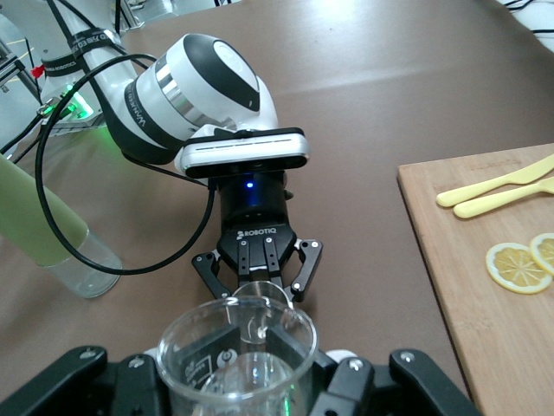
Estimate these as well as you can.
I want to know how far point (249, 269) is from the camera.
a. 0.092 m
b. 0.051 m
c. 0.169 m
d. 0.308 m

d

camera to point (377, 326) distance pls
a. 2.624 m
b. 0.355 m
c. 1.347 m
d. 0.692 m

b

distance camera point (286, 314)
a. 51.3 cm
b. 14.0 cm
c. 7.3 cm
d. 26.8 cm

b

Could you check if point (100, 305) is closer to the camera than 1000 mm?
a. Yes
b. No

a

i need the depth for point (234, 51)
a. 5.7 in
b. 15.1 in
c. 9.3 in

b

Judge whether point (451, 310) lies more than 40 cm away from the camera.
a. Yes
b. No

b

